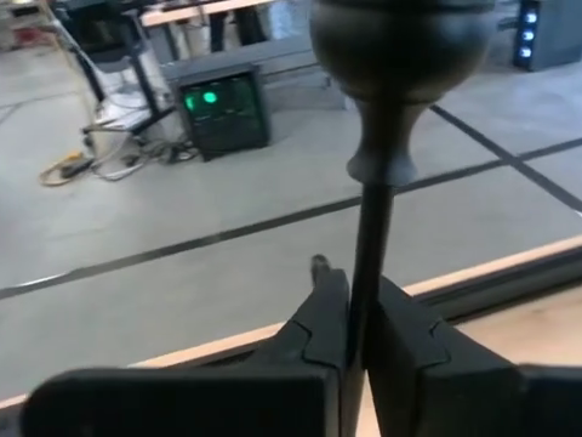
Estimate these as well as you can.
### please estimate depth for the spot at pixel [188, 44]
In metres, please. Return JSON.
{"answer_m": 2.890}

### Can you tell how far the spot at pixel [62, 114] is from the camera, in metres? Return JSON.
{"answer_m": 4.091}

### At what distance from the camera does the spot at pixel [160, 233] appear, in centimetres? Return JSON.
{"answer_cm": 206.2}

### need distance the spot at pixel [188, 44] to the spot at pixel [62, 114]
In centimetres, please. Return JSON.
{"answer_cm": 197.2}

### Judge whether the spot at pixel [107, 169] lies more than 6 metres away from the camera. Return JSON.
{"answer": false}

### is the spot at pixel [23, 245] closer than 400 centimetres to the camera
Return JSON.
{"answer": true}

